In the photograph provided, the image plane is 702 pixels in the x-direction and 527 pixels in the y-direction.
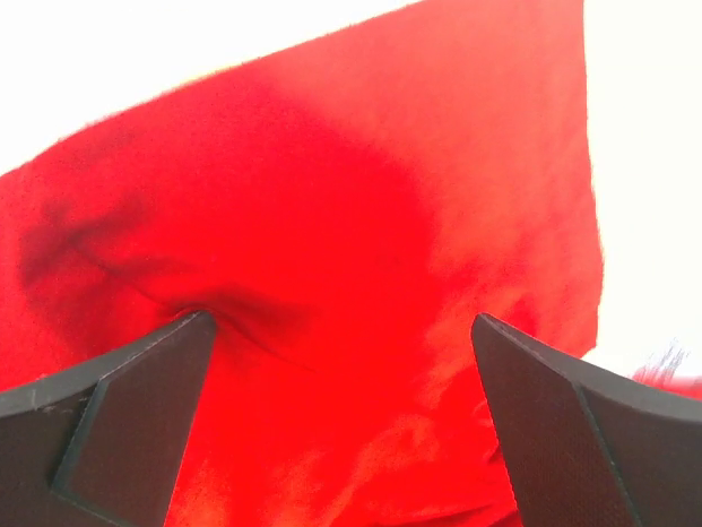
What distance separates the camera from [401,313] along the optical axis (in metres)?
0.168

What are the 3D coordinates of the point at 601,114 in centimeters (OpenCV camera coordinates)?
(9.9, -5.8, 17.5)

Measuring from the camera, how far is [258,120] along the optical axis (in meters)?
0.133

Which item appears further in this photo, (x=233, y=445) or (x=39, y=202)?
(x=233, y=445)

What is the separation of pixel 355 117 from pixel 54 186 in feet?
0.296

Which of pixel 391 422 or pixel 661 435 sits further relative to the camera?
pixel 391 422

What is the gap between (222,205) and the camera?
13.6 centimetres

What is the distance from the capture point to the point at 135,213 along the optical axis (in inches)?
5.12

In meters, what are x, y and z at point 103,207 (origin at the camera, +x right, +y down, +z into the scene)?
(-0.072, -0.016, 0.127)

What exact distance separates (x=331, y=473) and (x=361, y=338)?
0.206 ft

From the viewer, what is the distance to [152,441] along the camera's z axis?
0.104 m

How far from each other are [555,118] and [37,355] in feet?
0.637

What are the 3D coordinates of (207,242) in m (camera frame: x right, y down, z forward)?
(-0.045, -0.006, 0.138)

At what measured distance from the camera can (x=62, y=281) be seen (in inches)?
5.21

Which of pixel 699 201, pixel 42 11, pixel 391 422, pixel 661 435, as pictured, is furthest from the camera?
pixel 699 201

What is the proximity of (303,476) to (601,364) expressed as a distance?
0.510ft

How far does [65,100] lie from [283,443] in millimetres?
138

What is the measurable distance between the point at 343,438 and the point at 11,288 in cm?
12.8

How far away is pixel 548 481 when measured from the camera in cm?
9.5

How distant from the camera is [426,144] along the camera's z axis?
0.492ft

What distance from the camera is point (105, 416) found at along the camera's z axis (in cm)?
8.4

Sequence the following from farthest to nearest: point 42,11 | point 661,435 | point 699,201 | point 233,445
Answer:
point 699,201, point 233,445, point 42,11, point 661,435

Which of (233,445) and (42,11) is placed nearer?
(42,11)
